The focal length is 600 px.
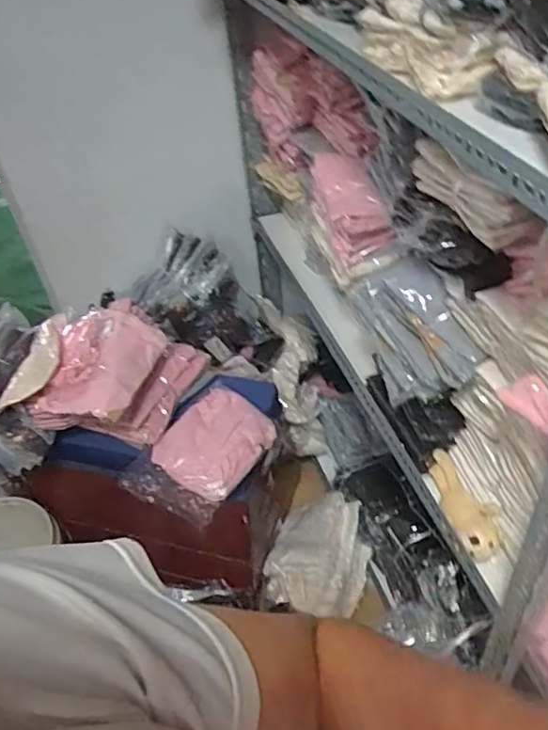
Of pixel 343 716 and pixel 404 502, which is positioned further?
pixel 404 502

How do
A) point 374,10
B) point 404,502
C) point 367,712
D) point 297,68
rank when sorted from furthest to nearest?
1. point 404,502
2. point 297,68
3. point 374,10
4. point 367,712

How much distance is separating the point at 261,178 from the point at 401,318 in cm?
79.6

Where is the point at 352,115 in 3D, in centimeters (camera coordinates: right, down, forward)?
(15.0, -47.8, 115.9)

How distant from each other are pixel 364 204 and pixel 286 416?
750mm

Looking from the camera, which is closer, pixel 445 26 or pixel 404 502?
pixel 445 26

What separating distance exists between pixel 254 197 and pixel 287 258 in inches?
7.86

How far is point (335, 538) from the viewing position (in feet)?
5.289

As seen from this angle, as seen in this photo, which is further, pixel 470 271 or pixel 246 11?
pixel 246 11

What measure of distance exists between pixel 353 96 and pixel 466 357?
564 millimetres

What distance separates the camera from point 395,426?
1.130 m

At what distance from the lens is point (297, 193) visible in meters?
1.510

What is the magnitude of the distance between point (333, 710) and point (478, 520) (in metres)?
0.674

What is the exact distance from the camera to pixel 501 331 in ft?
2.581

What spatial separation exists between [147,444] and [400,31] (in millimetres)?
942

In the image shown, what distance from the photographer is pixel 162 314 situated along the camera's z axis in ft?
4.963

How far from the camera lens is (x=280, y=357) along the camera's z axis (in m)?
1.785

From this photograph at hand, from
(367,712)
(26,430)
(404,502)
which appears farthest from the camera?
(404,502)

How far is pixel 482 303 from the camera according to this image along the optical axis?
2.697ft

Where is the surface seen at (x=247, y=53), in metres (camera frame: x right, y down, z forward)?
(-0.061, -0.722, 1.400)

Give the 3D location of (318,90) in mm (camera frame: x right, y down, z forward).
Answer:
(89, -553, 1219)

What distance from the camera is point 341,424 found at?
1.782 metres

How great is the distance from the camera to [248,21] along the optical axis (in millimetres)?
1286
